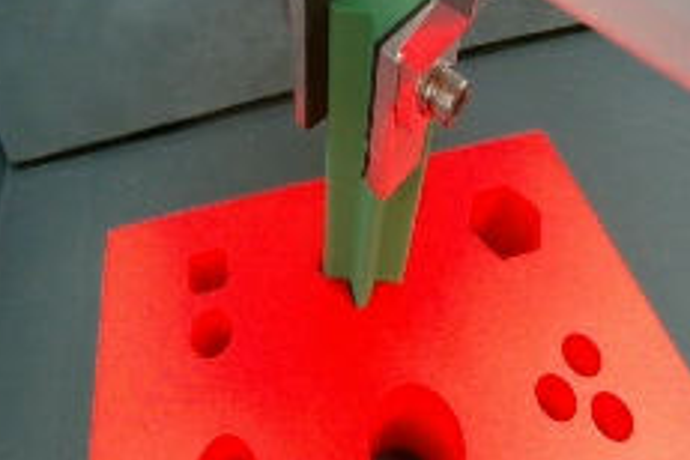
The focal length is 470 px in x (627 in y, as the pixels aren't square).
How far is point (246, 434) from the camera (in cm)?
17.6
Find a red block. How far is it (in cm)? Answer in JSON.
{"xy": [569, 446], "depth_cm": 17.1}
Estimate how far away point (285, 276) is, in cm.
21.2
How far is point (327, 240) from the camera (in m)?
0.193
